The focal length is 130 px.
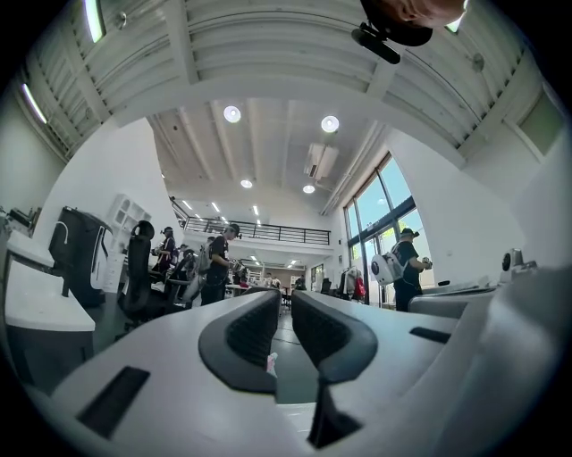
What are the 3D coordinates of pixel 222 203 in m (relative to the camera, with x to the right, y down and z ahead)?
(-3.419, -1.203, 7.093)

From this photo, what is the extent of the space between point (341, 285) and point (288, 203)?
4.842m

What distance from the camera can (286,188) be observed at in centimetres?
763.8

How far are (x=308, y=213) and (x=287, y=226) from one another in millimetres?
1438

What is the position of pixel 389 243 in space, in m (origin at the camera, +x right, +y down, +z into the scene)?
(3.033, 0.513, 3.267)

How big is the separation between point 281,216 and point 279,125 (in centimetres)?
426.8

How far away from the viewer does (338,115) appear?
360.5cm

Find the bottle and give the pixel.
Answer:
(271, 362)

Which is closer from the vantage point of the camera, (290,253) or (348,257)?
(348,257)

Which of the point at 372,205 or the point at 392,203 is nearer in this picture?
the point at 392,203

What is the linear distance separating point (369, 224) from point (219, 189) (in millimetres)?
7561

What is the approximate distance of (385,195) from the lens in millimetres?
3485

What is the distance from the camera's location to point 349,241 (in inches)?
212.31

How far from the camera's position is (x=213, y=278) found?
1.552 meters

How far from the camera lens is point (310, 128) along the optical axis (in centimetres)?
432.3

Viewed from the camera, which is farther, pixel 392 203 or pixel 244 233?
pixel 244 233

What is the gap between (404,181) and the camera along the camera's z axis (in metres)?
2.760

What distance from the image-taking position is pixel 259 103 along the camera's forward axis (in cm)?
378.5
